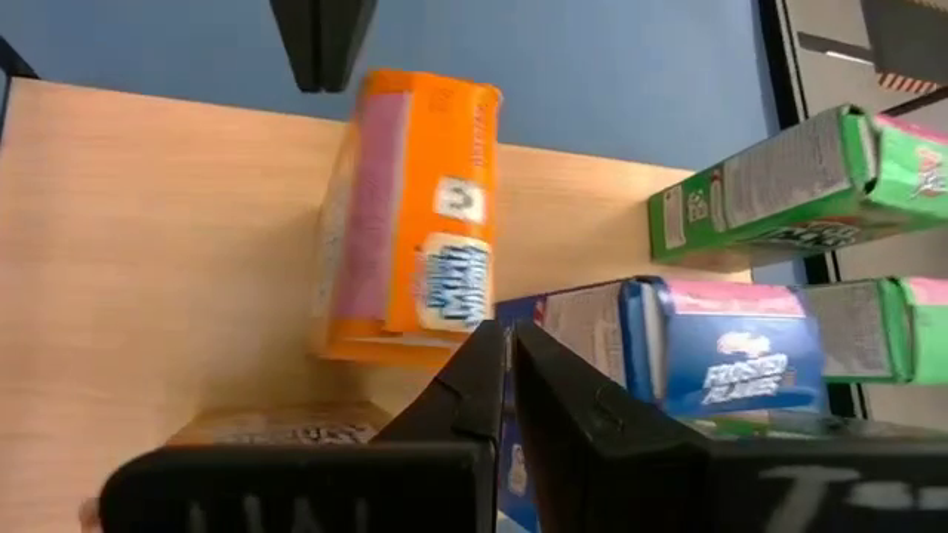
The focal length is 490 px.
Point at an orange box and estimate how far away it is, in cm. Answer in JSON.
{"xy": [406, 227], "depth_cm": 11.1}
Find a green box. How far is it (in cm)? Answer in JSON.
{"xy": [831, 187], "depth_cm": 19.2}
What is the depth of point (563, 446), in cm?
6.8
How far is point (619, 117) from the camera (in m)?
0.361
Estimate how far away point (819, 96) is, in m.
1.887
